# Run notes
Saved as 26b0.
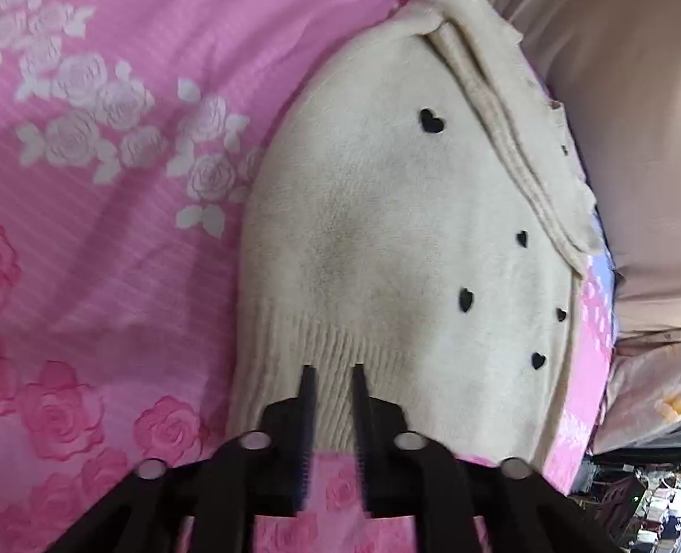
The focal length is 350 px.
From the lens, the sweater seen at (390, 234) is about 0.163 meters away.
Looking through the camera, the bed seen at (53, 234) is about 0.097 meters away.
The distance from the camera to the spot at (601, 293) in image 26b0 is 0.609 meters.
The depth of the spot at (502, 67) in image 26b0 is 0.262 meters.
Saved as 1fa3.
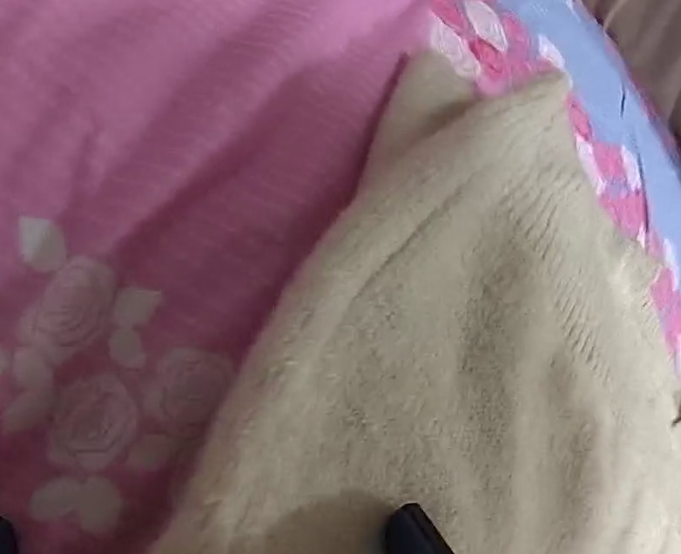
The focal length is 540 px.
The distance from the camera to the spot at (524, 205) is 0.189 meters.
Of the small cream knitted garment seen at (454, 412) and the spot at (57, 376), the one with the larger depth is the small cream knitted garment seen at (454, 412).
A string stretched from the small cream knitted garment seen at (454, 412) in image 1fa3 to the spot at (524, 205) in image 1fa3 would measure 0.084 meters.
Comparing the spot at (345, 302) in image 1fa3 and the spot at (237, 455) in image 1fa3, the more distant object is the spot at (345, 302) in image 1fa3.
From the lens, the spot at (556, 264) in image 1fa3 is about 0.197 meters away.
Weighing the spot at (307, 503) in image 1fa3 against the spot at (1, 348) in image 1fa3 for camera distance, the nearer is the spot at (1, 348) in image 1fa3.
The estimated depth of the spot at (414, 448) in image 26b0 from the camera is 0.071 meters.
